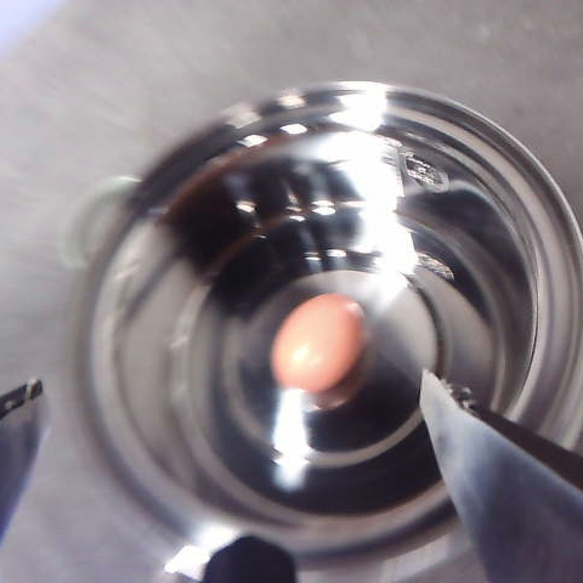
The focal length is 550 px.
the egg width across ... 4 cm
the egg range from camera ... 29 cm
